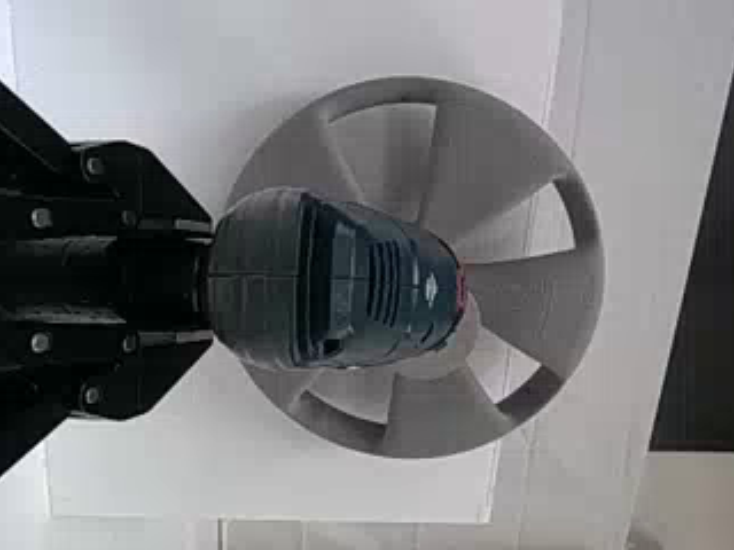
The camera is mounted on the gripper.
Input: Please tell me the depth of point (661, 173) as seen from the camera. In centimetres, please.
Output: approximately 99.4 cm
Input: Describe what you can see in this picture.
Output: A black gripper is at the left, with a dark, rounded, tool-like object at its tips, in front of a grey wheel-shaped object with broad spokes on a pale surface.
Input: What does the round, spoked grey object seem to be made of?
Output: Plastic, by the look of it
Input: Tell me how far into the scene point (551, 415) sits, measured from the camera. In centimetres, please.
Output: approximately 110.4 cm
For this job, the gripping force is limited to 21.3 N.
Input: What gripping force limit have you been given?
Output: 21.3 N
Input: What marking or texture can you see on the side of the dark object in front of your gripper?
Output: It has a row of parallel slots or ridges that look like vents.
